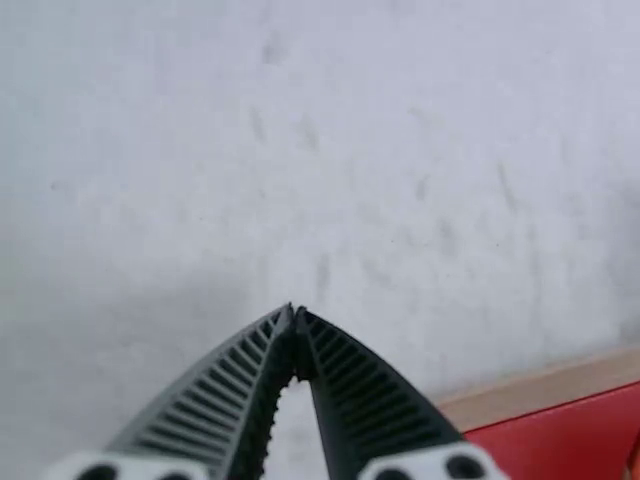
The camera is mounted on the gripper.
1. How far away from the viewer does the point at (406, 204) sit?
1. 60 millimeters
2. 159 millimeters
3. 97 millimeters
2
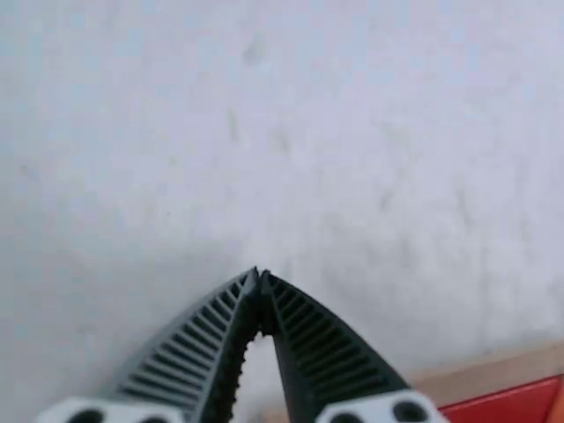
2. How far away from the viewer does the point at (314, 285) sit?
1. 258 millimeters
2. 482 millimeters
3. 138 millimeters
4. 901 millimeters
3
